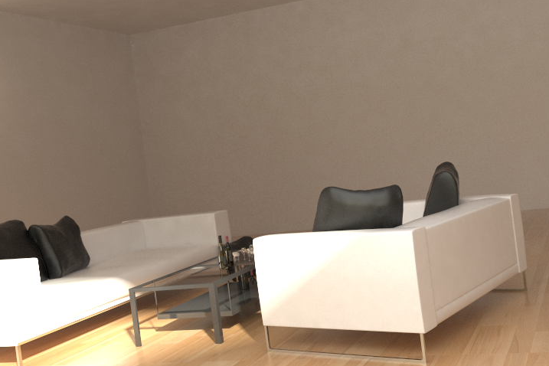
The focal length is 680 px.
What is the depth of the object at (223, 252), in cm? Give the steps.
Opposite edges: (221, 235), (223, 269)
Actual span ≈ 26.8 cm
Span in the image = √((223 − 221)² + (269 − 235)²) = 34 px
Depth = focal length × actual span / span in the image = 680 × 26.8 / 34 = 536.0 cm
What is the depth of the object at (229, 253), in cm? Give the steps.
Opposite edges: (228, 236), (229, 268)
Actual span ≈ 25.9 cm
Span in the image = √((229 − 228)² + (268 − 236)²) = 32 px
Depth = focal length × actual span / span in the image = 680 × 25.9 / 32 = 550.4 cm
